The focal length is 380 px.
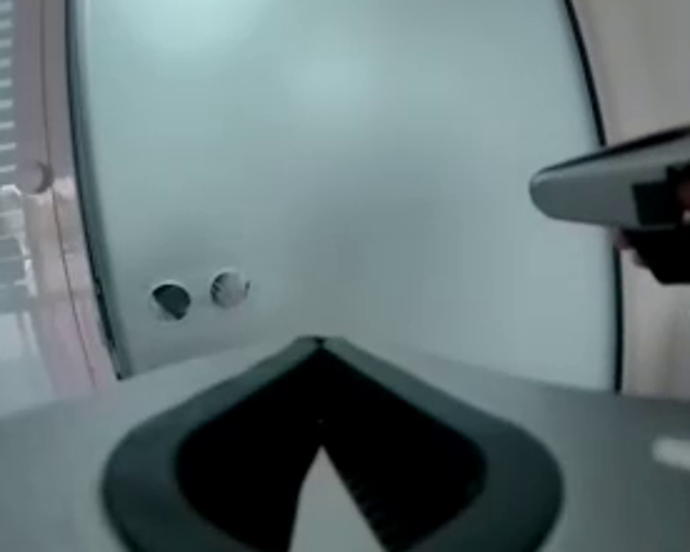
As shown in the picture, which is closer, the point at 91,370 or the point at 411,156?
the point at 91,370

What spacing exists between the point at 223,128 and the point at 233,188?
0.207ft

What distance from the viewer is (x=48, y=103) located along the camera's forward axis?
0.250m

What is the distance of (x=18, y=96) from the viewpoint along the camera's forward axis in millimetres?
236

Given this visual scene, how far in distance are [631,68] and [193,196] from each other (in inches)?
35.85

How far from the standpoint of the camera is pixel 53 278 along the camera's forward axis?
0.286 m

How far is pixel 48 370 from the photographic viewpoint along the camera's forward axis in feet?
0.984

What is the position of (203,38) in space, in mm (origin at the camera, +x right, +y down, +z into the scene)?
(-145, -238, 313)

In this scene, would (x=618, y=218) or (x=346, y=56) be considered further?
(x=346, y=56)

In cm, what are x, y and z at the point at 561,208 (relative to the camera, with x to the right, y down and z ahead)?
(10.2, -2.7, 16.7)

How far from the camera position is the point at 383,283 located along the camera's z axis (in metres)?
0.459

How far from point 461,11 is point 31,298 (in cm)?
64.2

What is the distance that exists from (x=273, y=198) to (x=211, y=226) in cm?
7.1

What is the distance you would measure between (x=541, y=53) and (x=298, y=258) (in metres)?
0.545

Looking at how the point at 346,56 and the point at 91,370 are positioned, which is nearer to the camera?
the point at 91,370

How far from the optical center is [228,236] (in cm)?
36.8

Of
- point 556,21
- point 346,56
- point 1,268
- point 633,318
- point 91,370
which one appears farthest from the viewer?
point 633,318

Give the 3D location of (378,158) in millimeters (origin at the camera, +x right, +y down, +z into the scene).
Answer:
(42, -136, 427)

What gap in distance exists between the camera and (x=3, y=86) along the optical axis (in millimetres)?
227

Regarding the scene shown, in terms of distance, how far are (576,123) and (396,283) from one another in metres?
0.471

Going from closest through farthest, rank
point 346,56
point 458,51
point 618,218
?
1. point 618,218
2. point 346,56
3. point 458,51

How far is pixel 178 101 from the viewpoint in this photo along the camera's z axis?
318 mm

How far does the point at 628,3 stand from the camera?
620 mm
